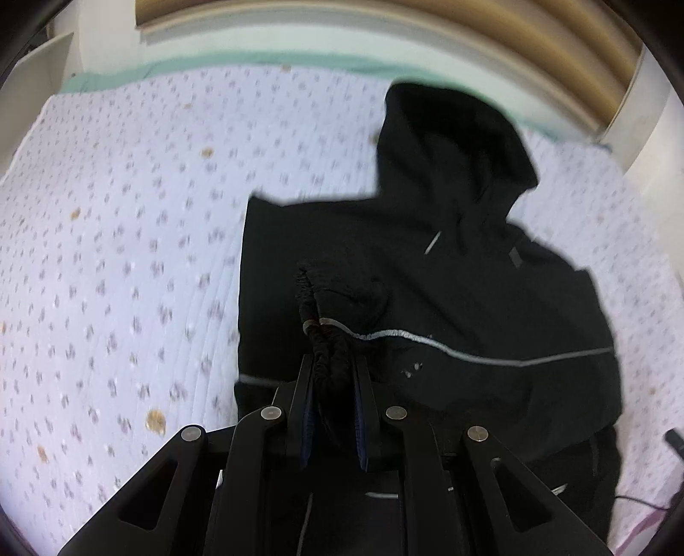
[request] Estimate the distance between the camera and point (237,443). Measure in cm.
[reply] About 6.0 cm
[request] Which is the closer of the two, point (390,262) or point (354,172)?
[reply] Point (390,262)
[request] Is point (157,186) or is point (293,97) the farther one from the camera?
[reply] Point (293,97)
[request] Estimate the distance between the camera and point (494,114). Measure in cm.
[reply] About 27.5 cm
[request] Distance, point (494,114) to point (237,443)? Measure in cm.
[reply] About 44.7 cm
[request] Point (157,186) from point (354,172), distance? Measure in cm.
[reply] About 26.1 cm
[request] Camera-to-point (137,341) range? Measure in cm.
[reply] About 18.8 cm
[request] What is the true 3D distance from point (390,262) to point (137,341)? Measure in cm.
[reply] About 24.6 cm
